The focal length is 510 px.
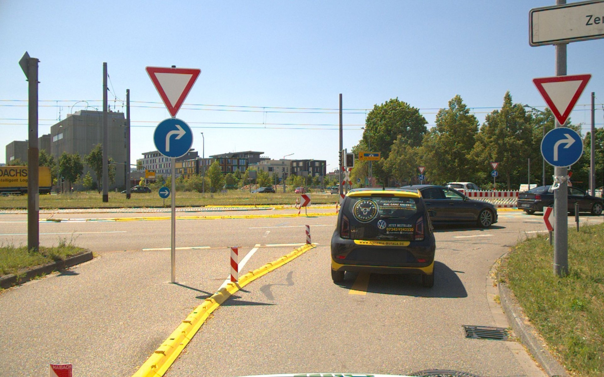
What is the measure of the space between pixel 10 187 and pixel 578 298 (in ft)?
214

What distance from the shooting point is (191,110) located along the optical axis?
8398 millimetres

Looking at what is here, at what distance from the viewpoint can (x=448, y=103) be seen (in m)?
70.4

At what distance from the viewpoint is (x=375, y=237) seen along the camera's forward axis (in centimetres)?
746

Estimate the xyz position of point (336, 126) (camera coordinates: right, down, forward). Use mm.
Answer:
(2261, -4266, 38371)

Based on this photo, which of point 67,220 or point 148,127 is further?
point 67,220

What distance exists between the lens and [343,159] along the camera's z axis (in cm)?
3540

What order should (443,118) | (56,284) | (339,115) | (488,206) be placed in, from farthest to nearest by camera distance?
(443,118) → (339,115) → (488,206) → (56,284)

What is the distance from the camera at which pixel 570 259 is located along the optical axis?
30.6ft

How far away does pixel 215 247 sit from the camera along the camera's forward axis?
12509 mm

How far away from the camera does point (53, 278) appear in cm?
828

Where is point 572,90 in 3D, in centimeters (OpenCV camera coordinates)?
(423, -145, 811)

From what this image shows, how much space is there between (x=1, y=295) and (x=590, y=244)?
11.7m

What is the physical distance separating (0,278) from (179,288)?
2541 mm

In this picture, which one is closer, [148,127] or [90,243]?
[148,127]

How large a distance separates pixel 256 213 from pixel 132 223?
655cm

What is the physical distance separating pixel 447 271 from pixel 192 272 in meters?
4.59

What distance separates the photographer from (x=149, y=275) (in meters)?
8.45

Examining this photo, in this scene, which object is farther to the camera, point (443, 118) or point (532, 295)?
point (443, 118)

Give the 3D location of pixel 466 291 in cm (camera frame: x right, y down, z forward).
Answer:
(240, 152, 762)

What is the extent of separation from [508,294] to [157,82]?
5.99 meters

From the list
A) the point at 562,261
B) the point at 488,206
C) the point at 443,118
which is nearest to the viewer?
the point at 562,261

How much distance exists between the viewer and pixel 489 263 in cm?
909
